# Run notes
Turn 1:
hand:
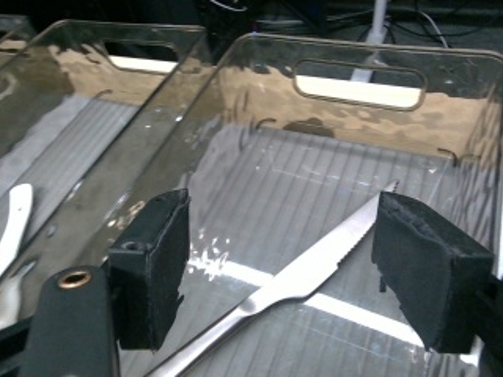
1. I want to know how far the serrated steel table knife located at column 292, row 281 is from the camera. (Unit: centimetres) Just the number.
19.7
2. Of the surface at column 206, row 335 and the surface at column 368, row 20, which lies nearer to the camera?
surface at column 206, row 335
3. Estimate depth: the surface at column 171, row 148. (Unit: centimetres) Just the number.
18.8
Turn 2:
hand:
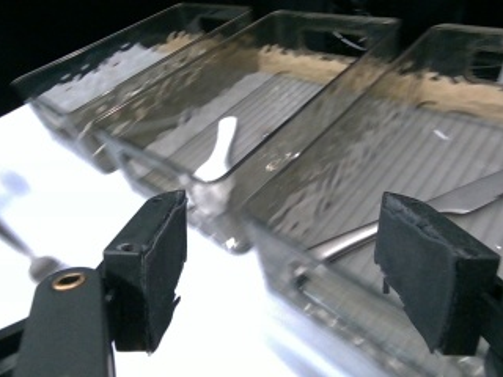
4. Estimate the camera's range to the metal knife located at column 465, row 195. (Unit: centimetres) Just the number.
25.4
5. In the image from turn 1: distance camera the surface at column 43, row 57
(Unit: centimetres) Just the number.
30.4
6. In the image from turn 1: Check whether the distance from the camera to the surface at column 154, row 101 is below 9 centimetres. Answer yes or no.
no
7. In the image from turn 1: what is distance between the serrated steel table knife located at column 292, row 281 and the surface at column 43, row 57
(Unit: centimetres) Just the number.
29.3
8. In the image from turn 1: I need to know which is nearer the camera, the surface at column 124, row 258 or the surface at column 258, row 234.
surface at column 124, row 258
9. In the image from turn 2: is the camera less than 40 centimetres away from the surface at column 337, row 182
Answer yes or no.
yes
